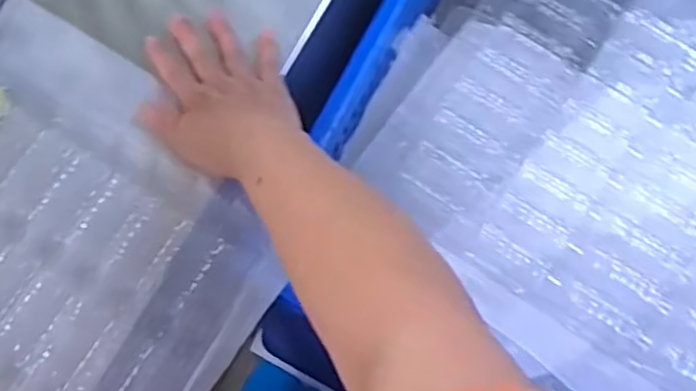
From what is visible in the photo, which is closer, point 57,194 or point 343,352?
point 343,352

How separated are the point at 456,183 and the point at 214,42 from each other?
23.1 centimetres

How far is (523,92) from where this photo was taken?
2.054 ft

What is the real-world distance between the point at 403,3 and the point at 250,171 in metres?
0.299

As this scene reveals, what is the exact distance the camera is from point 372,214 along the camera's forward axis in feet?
1.300

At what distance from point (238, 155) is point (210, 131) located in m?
0.036

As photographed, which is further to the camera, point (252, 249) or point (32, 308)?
point (252, 249)

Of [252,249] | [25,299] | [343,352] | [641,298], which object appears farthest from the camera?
[641,298]

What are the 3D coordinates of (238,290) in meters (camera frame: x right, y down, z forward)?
(-0.079, 0.068, 0.508)

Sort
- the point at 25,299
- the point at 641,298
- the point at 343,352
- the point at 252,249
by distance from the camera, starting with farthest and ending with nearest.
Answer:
1. the point at 641,298
2. the point at 252,249
3. the point at 25,299
4. the point at 343,352

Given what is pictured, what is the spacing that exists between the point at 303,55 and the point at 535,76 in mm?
200

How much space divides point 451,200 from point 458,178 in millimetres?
20

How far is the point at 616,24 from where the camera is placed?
2.077 feet

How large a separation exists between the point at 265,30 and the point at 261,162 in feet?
0.570

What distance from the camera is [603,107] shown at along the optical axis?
2.055 ft

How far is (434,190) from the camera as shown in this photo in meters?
0.612

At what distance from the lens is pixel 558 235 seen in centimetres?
60.4

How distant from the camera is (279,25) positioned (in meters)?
0.599

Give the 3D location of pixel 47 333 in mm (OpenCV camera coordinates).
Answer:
(-206, 94, 472)

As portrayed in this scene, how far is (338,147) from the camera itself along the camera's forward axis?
651mm

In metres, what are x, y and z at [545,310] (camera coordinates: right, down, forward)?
(0.163, 0.096, 0.609)

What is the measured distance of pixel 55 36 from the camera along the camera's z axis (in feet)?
1.775

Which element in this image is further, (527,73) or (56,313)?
(527,73)
